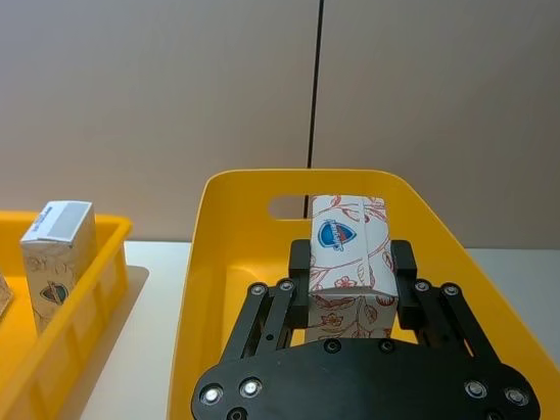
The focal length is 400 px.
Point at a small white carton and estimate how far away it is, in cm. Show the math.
Location: (57, 245)
Endpoints: (22, 238), (79, 277)
Size in pixels = √((79 − 22)² + (277 − 238)²) = 69 px
Real size ≈ 5.0 cm
Depth = focal length × real size ÷ size in pixels = 400 × 5.0 ÷ 69 = 29.0 cm
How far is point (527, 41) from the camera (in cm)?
41.1
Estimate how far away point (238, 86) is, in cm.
41.1
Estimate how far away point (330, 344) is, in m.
0.12
